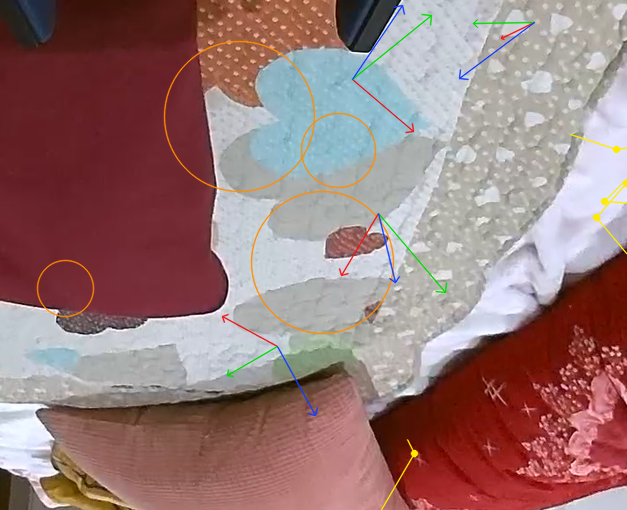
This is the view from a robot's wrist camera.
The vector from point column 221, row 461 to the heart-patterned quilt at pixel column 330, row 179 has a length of 36.7 cm.
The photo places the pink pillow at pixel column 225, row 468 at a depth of 54.3 cm.
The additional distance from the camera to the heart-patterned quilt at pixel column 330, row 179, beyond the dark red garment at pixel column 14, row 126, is 15.3 cm.
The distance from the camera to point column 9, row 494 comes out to 226.6 cm.
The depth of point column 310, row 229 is 35.3 cm.
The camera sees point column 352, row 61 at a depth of 23.8 cm.
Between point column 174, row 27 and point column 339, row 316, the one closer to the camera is point column 174, row 27.
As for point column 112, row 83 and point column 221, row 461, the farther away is point column 221, row 461.
